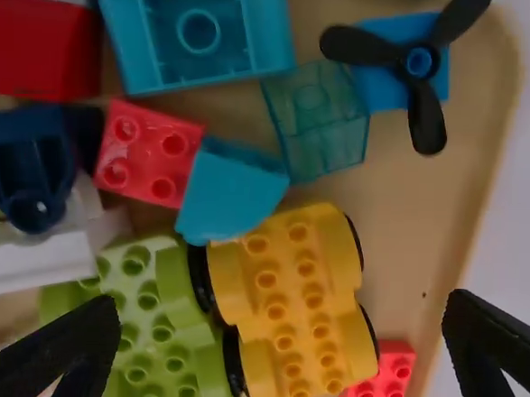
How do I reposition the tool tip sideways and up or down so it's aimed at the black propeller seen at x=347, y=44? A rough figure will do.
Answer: Right 2 centimetres, then up 6 centimetres.
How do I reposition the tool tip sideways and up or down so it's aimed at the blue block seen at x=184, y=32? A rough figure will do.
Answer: Left 3 centimetres, then up 7 centimetres.
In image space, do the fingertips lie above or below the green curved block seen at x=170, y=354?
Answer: Above.
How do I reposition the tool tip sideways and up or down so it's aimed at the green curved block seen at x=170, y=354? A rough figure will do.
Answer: Left 5 centimetres, then down 6 centimetres.
